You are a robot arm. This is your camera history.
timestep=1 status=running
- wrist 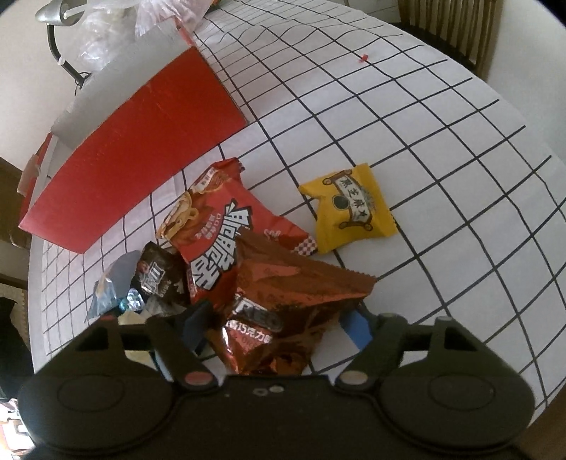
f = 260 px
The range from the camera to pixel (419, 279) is 15.1 centimeters.
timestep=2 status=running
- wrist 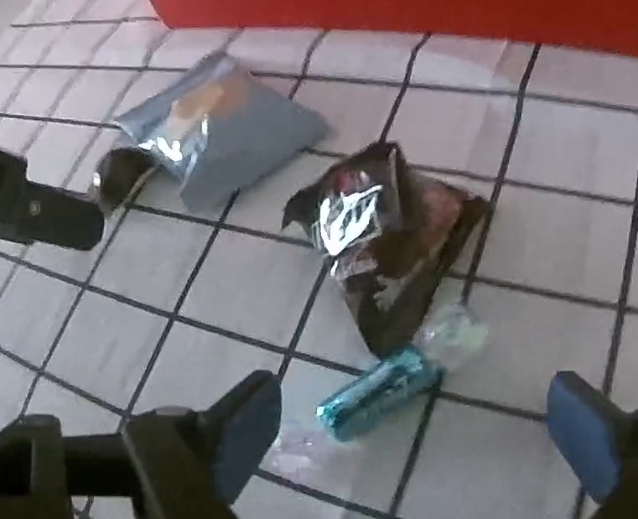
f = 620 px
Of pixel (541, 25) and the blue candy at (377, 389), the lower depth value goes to the blue candy at (377, 389).
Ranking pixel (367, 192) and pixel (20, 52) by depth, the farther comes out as pixel (20, 52).
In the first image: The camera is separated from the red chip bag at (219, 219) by 18.2 centimeters.
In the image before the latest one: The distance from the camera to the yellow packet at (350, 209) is 15.8 centimeters.
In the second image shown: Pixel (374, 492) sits 16.2 centimeters from the camera.
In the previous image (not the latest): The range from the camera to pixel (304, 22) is 29.4 centimeters.
